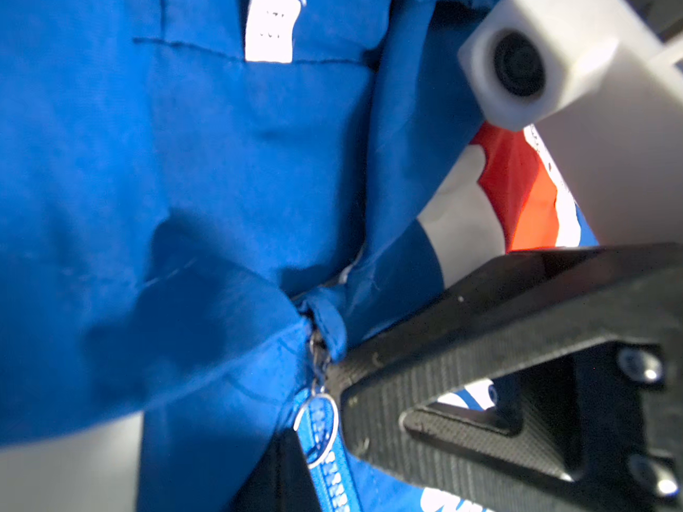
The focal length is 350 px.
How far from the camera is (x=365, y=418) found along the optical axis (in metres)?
0.088

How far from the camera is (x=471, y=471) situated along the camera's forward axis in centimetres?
9.1

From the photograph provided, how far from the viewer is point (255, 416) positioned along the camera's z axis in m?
0.076

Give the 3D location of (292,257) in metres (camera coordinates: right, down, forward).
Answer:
(-0.014, 0.000, 0.094)

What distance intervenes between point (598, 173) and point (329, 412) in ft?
0.336

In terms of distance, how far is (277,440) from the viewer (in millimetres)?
86

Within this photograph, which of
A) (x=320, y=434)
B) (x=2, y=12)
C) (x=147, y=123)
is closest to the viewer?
(x=2, y=12)

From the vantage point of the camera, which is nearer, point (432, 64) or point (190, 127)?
point (190, 127)

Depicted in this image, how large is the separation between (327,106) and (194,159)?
1.73 inches

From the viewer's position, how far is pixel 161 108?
6.5 cm

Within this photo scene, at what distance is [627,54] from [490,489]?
9.5 cm

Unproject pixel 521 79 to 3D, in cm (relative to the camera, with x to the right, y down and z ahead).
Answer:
(4.5, -4.3, 10.1)

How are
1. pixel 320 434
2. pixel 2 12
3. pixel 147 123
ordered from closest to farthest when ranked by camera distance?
pixel 2 12 < pixel 147 123 < pixel 320 434

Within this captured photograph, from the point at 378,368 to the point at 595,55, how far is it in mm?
85

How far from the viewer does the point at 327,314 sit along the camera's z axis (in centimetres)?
9.7

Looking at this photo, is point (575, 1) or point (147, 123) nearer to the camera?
point (147, 123)

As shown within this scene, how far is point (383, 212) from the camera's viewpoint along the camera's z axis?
0.354 ft

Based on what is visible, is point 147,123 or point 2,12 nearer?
point 2,12

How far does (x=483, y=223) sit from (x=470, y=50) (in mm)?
68

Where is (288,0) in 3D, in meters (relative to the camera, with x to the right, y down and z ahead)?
(-0.013, -0.057, 0.082)

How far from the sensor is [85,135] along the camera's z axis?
4.7 cm

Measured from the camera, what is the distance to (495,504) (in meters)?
0.090

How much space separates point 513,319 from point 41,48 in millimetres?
98
